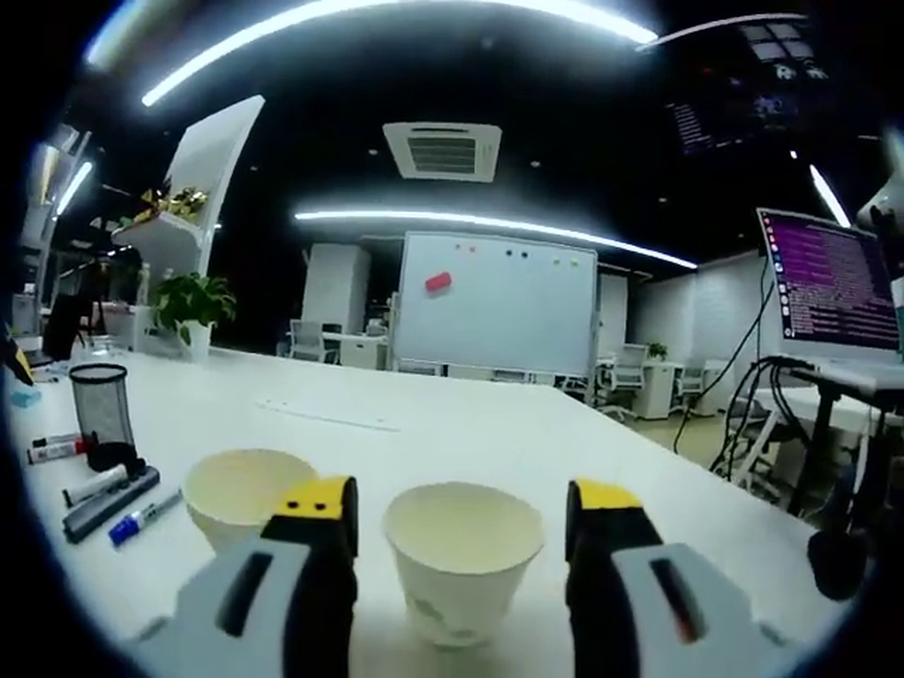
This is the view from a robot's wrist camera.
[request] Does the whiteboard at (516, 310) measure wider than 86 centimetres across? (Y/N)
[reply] N
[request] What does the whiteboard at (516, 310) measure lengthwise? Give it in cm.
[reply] Probably 87.8 centimetres.
